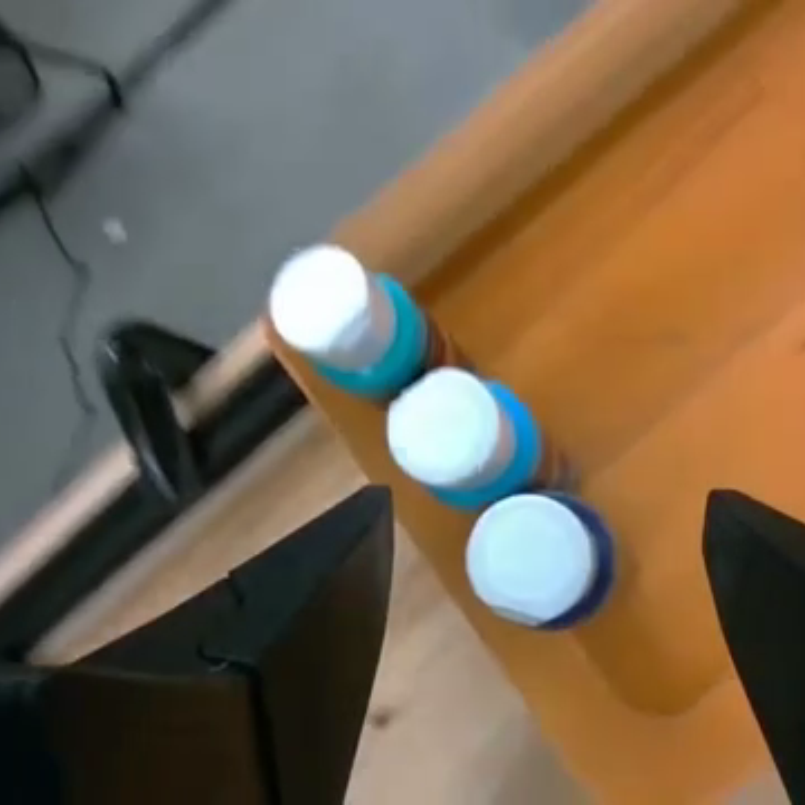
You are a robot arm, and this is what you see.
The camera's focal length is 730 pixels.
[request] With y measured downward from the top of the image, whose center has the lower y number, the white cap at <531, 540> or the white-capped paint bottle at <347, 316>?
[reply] the white-capped paint bottle
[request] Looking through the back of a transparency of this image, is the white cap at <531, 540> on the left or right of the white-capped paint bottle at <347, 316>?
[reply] left
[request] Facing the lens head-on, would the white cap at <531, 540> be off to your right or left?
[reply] left
